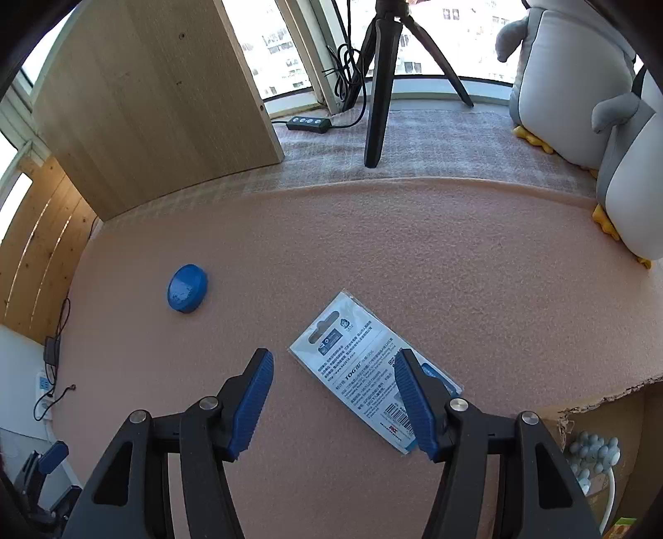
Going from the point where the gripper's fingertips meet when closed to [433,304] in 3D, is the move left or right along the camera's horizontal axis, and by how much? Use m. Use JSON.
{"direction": "right", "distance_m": 0.069}

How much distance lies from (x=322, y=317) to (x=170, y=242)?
0.804 feet

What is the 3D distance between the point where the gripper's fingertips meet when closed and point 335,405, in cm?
5.2

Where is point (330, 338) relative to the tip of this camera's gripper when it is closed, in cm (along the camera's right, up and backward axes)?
(-0.2, 0.2, -4.2)

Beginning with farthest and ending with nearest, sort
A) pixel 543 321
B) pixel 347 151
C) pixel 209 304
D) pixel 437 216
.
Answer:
pixel 347 151 > pixel 209 304 > pixel 437 216 > pixel 543 321

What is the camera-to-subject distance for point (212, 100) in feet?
0.679

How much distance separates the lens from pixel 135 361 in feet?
0.741

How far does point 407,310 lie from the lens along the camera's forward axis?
17.1 centimetres

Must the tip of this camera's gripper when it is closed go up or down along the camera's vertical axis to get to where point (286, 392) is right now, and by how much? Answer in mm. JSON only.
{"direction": "down", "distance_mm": 38}

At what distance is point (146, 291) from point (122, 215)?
0.298 metres

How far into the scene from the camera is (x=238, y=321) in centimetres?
20.5

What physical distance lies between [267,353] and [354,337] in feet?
0.229

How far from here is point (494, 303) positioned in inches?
6.07

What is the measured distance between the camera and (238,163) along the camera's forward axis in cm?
28.5

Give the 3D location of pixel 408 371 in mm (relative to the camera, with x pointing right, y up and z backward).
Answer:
(29, -32, -93)

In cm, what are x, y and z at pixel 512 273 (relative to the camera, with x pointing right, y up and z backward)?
(13.4, 1.0, -15.7)

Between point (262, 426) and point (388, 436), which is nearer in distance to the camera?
point (388, 436)

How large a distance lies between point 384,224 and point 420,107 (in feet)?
0.695

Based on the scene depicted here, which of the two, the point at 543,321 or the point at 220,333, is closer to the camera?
the point at 543,321

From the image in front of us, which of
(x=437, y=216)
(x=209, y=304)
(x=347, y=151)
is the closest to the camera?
(x=437, y=216)

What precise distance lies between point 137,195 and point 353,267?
1.448 feet

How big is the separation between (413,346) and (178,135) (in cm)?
36.2

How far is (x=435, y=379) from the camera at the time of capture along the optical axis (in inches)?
3.35

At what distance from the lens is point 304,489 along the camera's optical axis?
138 millimetres

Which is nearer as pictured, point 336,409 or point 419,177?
point 336,409

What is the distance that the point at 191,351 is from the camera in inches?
8.17

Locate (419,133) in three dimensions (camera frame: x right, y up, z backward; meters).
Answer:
(0.099, 0.176, -0.243)
